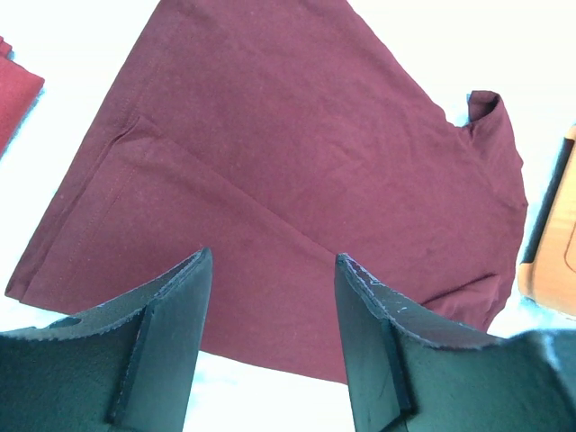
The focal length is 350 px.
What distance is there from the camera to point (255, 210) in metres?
0.306

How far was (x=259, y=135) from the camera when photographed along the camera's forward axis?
0.982 feet

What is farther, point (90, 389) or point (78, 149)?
point (78, 149)

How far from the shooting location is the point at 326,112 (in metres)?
0.332

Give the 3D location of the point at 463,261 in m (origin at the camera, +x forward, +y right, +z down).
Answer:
(0.497, 0.252, 0.061)

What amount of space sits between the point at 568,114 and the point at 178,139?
67.9 centimetres

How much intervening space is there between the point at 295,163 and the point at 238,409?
239 millimetres

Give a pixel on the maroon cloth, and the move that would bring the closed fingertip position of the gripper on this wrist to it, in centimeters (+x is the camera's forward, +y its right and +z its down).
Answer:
(297, 153), offset (17.3, 1.6, -7.7)

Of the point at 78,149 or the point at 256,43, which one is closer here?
the point at 78,149

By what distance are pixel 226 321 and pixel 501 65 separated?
1.609 ft

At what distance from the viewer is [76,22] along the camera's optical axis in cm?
22.1

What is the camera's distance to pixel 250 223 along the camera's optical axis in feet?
1.006

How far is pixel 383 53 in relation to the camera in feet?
1.169

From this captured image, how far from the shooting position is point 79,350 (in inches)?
2.19

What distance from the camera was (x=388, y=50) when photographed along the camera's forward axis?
1.179 feet

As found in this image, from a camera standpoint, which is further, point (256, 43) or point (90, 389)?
point (256, 43)

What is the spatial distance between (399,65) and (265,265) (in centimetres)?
25.2

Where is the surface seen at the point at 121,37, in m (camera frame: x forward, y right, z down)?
(0.235, -0.112, -0.122)
